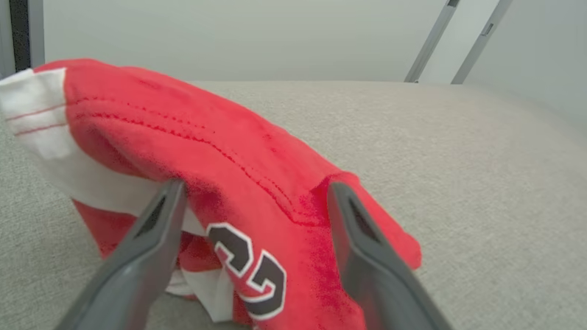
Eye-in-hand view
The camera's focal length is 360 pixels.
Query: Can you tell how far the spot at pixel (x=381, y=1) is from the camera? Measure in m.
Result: Around 0.917 m.
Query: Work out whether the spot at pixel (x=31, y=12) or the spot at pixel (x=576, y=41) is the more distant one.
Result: The spot at pixel (x=576, y=41), I'd say.
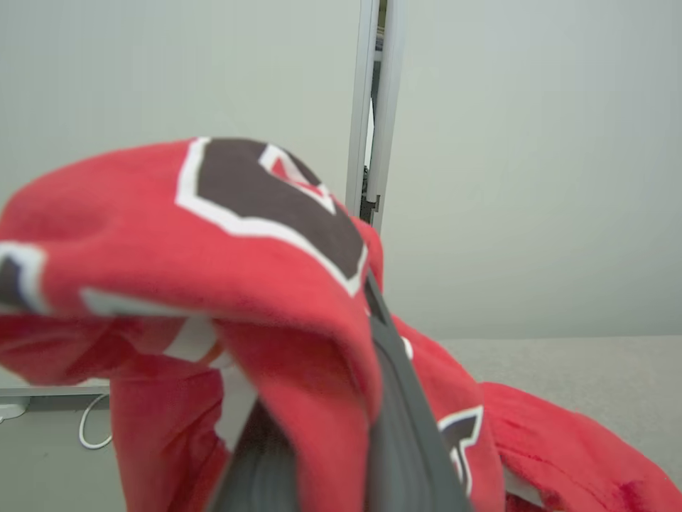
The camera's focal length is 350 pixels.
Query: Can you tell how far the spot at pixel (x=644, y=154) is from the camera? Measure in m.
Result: Around 0.714 m.
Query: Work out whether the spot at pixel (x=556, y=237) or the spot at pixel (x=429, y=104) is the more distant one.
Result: The spot at pixel (x=556, y=237), I'd say.
